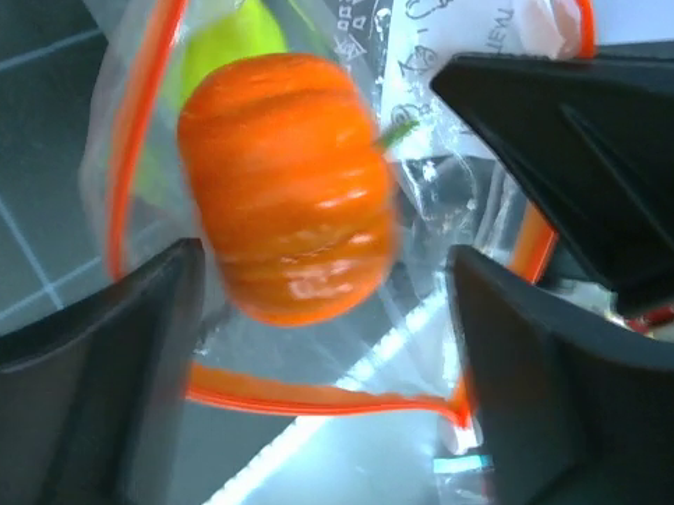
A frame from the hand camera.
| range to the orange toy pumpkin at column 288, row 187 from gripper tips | 2.1 centimeters |
